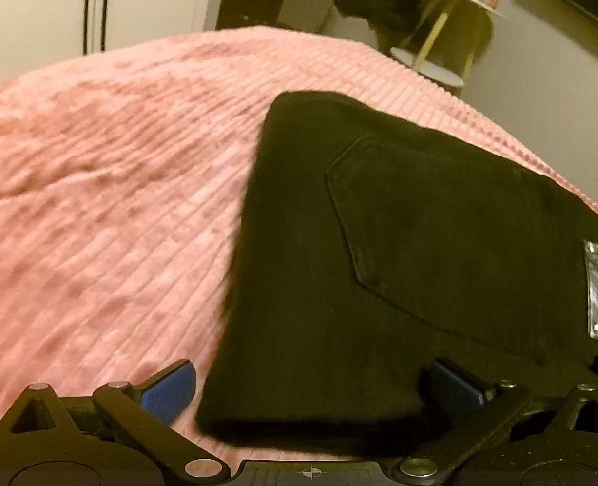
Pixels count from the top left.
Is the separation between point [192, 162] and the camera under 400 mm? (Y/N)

Y

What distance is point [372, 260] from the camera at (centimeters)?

Point [372, 260] is at a depth of 17.1 cm.

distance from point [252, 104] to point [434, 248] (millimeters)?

Point [434, 248] lies at a distance from point [252, 104] of about 251 mm.

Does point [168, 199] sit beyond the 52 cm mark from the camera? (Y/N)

N

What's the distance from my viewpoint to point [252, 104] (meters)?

The depth of point [252, 104] is 0.354 m.

